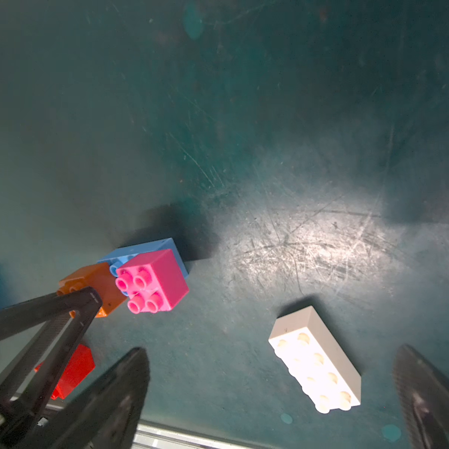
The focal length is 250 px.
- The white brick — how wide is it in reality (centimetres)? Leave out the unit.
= 3.7
